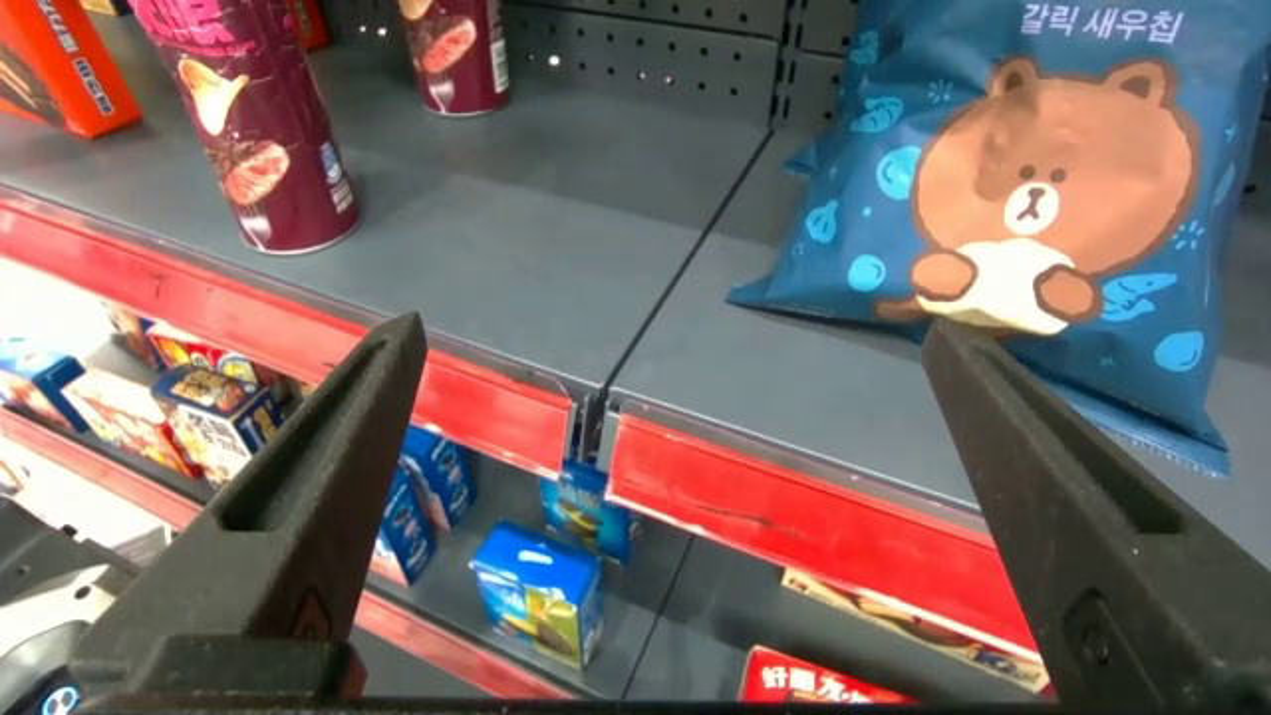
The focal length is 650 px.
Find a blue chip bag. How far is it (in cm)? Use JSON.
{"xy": [1025, 167], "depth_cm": 23.2}
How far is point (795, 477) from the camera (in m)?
0.258
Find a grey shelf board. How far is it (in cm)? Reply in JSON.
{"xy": [809, 386], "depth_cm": 28.6}
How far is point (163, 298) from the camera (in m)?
0.369
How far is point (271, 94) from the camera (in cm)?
30.1
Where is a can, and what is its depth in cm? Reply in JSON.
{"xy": [227, 40], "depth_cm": 27.9}
